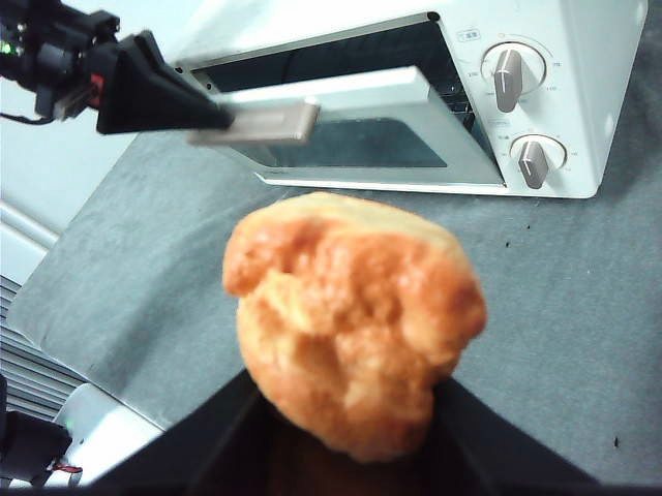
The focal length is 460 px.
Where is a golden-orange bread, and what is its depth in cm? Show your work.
Position in the image: (362, 309)
Edges: (225, 253), (450, 371)
Apparent size = sqrt((450 - 225)^2 + (371 - 253)^2) = 254 px
True size ≈ 4.8 cm
Distance = focal length * true size / apparent size = 460 * 4.8 / 254 = 8.7 cm
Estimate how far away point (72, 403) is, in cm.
56.5
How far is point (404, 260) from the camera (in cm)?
8.3
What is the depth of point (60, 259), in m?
0.80
